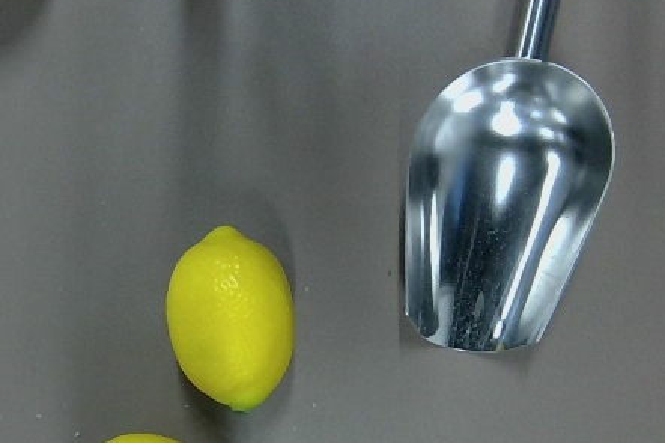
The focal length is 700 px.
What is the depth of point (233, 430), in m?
0.39
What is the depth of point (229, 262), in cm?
33.7
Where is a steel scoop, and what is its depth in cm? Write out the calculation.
Pixel: (513, 151)
Edges: (431, 106), (608, 179)
Span in the image = √((608 − 431)² + (179 − 106)²) = 191 px
Real span ≈ 9.2 cm
Depth = focal length × real span ÷ span in the image = 700 × 9.2 ÷ 191 = 33.7 cm
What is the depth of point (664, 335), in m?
0.37
